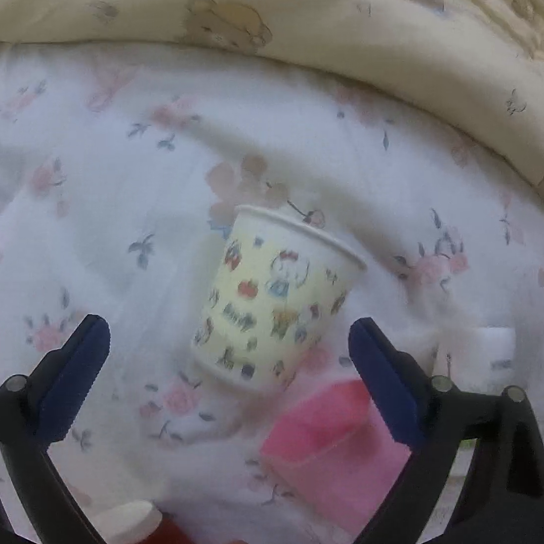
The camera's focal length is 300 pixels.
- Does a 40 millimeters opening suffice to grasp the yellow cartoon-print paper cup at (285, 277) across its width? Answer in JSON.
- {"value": false}
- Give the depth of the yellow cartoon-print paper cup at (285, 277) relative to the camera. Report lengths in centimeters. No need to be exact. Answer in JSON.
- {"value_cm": 11}
